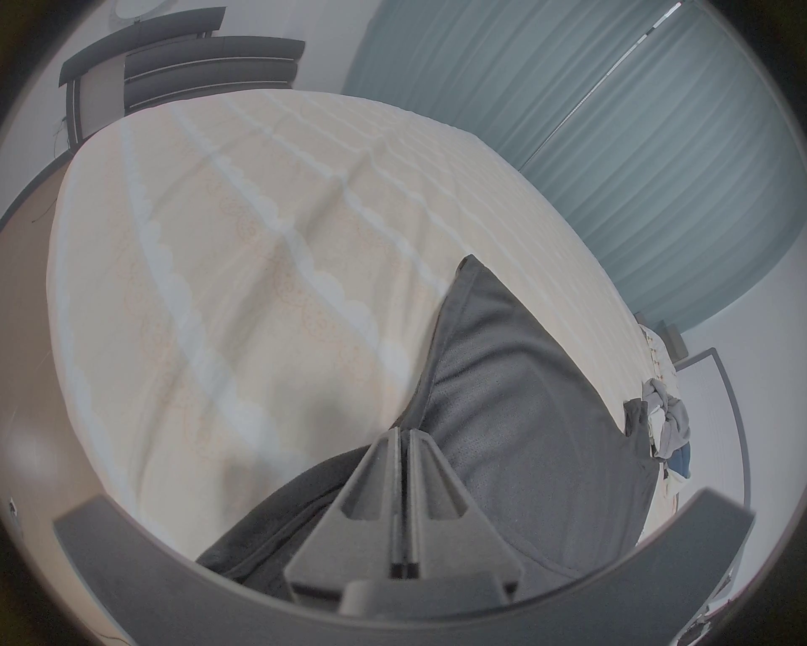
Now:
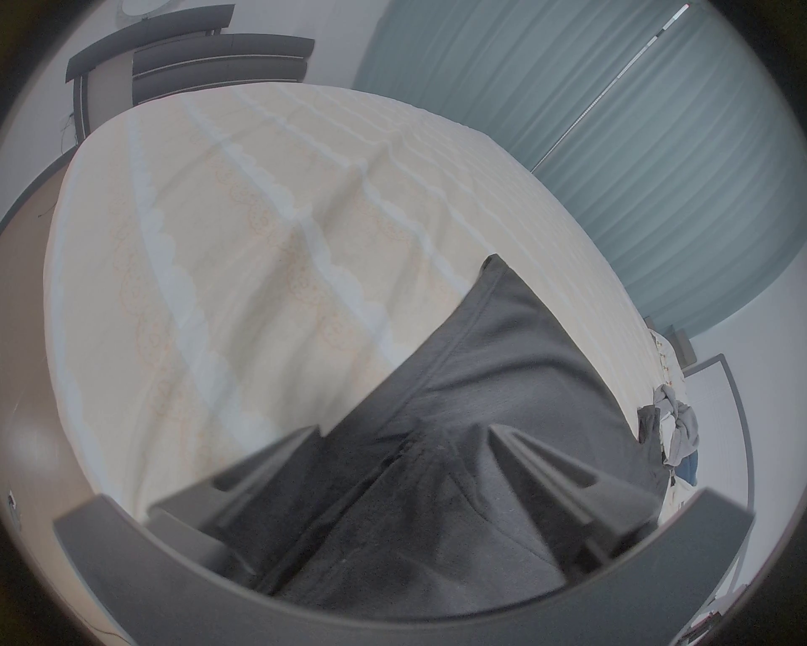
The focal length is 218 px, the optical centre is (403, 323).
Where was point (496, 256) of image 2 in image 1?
[471, 257]
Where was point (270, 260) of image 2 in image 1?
[260, 267]
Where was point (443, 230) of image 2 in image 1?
[422, 233]
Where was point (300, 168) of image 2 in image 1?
[286, 179]
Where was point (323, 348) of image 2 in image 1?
[308, 344]
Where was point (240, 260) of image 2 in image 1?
[232, 268]
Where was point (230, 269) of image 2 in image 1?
[224, 275]
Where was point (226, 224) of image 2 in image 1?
[219, 235]
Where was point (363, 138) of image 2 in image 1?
[347, 146]
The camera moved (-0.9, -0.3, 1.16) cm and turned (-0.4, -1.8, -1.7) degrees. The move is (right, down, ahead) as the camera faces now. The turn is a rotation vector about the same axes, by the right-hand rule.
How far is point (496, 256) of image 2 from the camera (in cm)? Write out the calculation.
Match in image 1: (471, 257)
Lens distortion: small
With the camera's turn undone = (471, 257) rotated by (0.4, 1.8, 1.7) degrees = (481, 257)
Parallax in x = 481 − 496 = -15 px
Pixels from centre = 481 − 403 = 78 px
Depth = (focal length × move right − pixels from centre × move ahead) / parallax = (218 × (-0.9) − 78 × 1.16) / (-15) = (-196.2 − 90.48) / (-15) = -286.68 / (-15) = 19.1 cm
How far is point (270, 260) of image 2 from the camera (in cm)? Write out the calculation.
Match in image 1: (260, 267)
Lens distortion: too large to triangulate
Depth ≈ 9.8 cm
